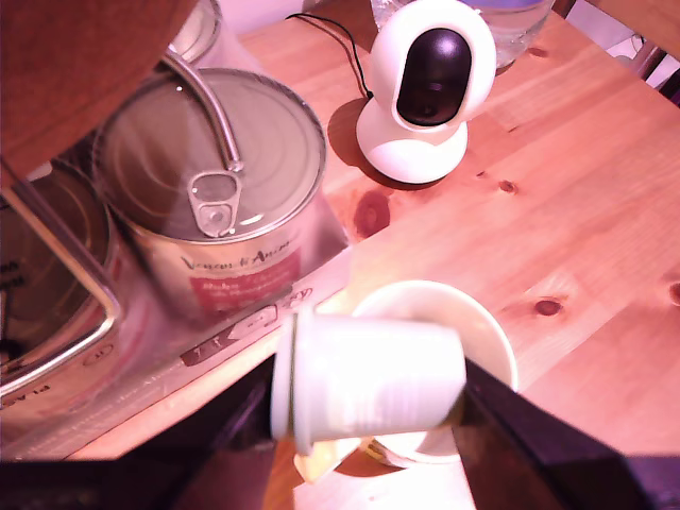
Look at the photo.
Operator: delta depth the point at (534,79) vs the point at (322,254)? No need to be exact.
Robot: 0.16 metres
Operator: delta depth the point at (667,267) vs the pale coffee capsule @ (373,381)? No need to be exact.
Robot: 0.24 metres
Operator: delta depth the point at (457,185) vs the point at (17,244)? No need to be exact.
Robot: 0.18 metres
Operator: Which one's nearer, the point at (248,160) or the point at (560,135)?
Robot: the point at (248,160)
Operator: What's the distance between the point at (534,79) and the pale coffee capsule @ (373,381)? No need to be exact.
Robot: 0.41 metres
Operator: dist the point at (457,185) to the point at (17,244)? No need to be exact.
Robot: 0.28 metres
